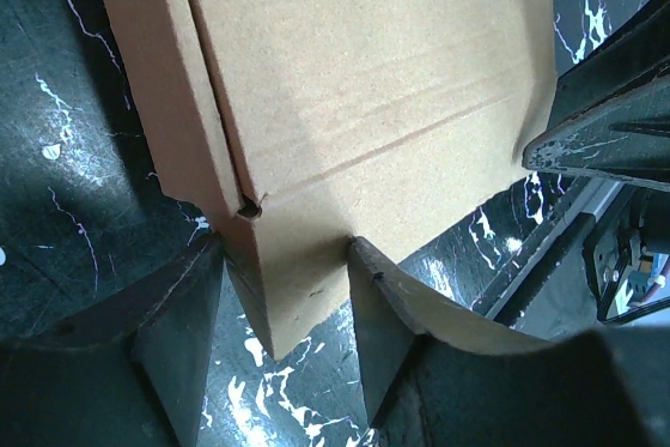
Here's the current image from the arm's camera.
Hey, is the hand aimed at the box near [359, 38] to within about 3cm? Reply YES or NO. NO
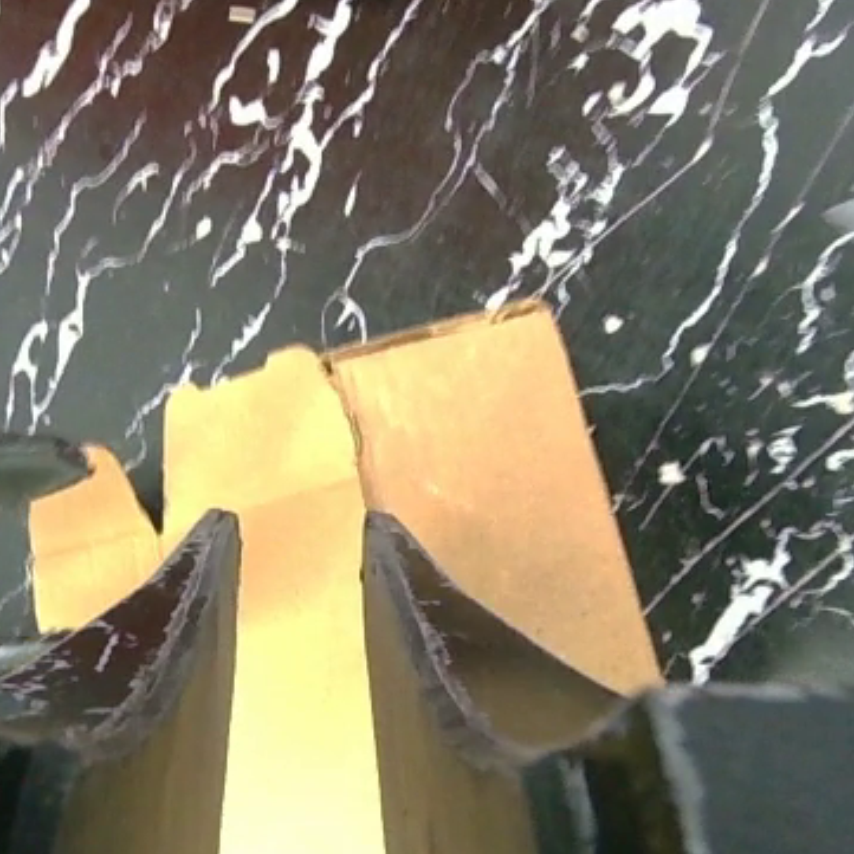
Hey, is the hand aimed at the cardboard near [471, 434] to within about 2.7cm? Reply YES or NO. NO
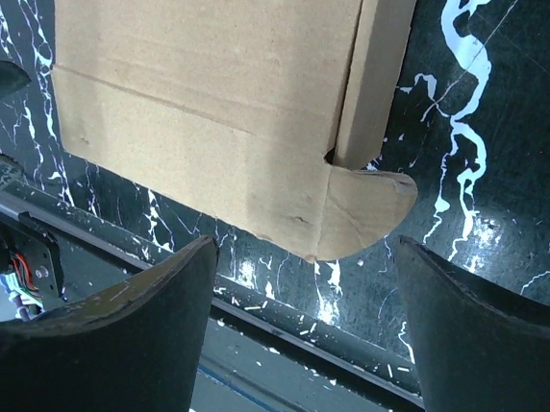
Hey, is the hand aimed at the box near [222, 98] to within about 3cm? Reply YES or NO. NO
